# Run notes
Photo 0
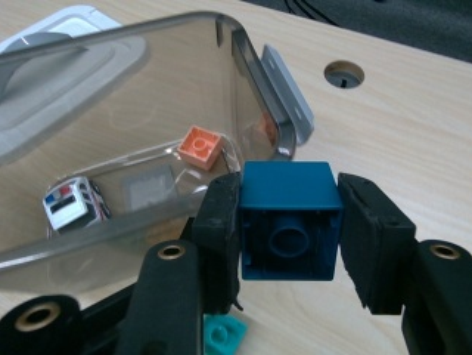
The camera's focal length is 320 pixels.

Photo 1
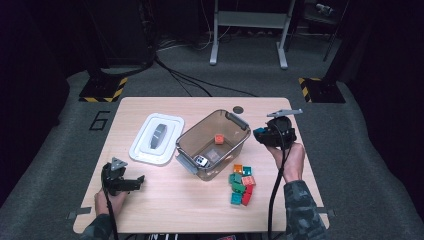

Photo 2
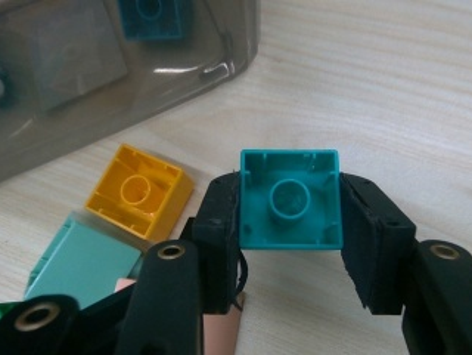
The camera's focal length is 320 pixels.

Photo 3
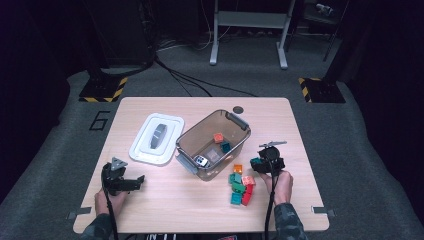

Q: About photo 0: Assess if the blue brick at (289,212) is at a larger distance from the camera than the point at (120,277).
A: No
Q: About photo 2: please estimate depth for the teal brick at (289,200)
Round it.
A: 10 cm
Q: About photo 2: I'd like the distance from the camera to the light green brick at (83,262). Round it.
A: 13 cm
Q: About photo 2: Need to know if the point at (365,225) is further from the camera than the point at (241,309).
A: No
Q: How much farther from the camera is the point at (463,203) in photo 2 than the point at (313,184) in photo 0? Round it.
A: 3 cm
